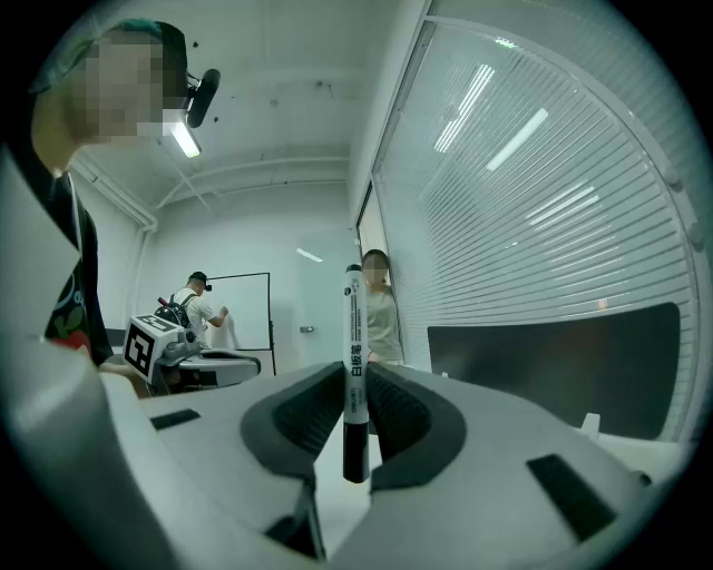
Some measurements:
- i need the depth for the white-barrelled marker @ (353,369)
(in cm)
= 10.6
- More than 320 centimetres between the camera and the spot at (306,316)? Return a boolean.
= false
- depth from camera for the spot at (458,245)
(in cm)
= 56.3
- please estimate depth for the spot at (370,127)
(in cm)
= 124.7
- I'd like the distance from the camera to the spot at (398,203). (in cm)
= 101.6
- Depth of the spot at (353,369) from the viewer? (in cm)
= 10.6
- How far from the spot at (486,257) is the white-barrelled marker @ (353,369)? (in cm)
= 55.5
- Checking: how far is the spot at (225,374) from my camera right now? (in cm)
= 16.2
